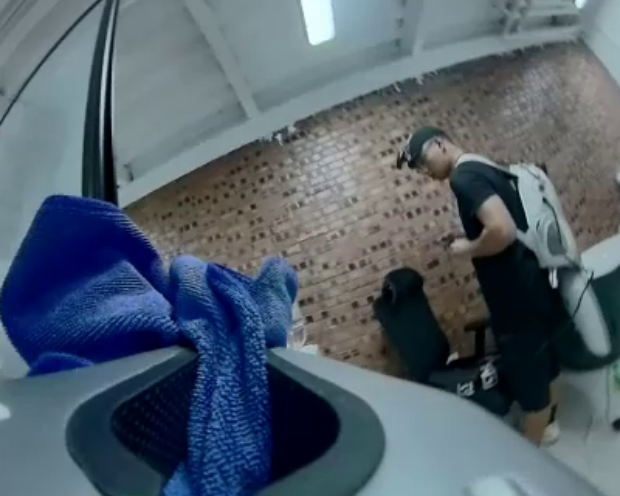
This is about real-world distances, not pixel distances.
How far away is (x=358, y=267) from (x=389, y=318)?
44.1cm

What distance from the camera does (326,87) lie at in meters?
1.797

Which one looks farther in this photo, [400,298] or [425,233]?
[425,233]

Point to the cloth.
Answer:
[127, 290]

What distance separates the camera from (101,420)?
0.134 ft

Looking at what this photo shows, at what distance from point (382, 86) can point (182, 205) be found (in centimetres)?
191.2

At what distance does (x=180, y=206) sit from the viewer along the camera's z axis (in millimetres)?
1699

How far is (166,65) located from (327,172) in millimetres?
1390

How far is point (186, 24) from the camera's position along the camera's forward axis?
1011mm

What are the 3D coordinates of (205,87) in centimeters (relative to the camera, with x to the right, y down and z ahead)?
(-73.8, -128.2, 151.1)

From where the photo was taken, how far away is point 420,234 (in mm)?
1588

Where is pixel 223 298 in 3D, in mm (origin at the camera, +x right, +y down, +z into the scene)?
(-36, 22, 95)

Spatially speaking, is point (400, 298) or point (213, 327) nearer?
point (213, 327)

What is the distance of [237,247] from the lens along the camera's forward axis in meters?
1.628

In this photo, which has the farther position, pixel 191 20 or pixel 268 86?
pixel 268 86

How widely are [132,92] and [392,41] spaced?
2.254m

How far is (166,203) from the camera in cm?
171.0

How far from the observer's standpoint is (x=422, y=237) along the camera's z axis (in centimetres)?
158.5
